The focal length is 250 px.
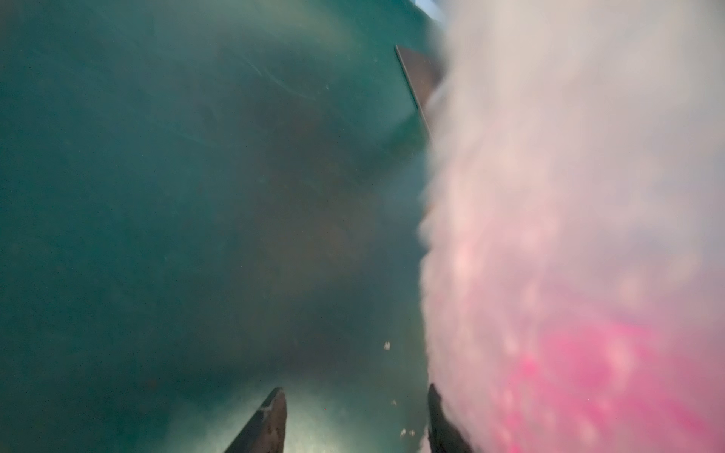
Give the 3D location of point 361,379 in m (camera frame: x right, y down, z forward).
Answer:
(0.001, 0.094, 0.172)

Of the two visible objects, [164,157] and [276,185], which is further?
[276,185]

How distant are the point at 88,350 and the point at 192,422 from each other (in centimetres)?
5.4

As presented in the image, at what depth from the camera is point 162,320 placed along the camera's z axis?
12.5cm

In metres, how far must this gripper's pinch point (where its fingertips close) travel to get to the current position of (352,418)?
0.091

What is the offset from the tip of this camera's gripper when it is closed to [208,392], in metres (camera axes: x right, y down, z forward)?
(-0.076, 0.025, 0.032)

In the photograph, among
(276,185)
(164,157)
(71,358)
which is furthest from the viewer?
(276,185)

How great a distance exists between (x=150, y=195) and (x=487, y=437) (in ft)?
0.672

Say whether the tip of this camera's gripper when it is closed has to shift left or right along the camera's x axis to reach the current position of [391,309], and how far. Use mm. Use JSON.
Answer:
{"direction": "right", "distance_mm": 25}

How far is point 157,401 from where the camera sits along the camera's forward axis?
117 mm

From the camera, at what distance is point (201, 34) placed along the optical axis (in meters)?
0.175

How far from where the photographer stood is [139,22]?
0.156m

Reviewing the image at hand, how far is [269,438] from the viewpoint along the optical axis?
0.236 ft

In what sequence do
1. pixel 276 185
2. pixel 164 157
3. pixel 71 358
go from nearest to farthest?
pixel 71 358 < pixel 164 157 < pixel 276 185

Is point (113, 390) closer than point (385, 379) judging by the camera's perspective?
Yes

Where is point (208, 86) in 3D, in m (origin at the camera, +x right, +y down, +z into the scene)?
(-0.101, -0.090, 0.168)

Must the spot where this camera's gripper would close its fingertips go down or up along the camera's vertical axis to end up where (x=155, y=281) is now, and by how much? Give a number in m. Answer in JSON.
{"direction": "up", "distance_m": 0.027}

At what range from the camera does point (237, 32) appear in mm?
192

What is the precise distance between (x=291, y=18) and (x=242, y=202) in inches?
6.81

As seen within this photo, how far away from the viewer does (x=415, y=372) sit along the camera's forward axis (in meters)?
0.197

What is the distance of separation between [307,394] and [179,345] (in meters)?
0.074

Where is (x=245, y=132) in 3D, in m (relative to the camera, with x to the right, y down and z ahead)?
(-0.078, -0.064, 0.174)

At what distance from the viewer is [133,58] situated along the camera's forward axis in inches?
5.89

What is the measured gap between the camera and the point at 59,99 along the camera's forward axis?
12.6 centimetres

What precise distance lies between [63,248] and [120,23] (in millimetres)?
129

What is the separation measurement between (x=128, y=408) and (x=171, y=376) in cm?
1.7

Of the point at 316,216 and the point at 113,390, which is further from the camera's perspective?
the point at 316,216
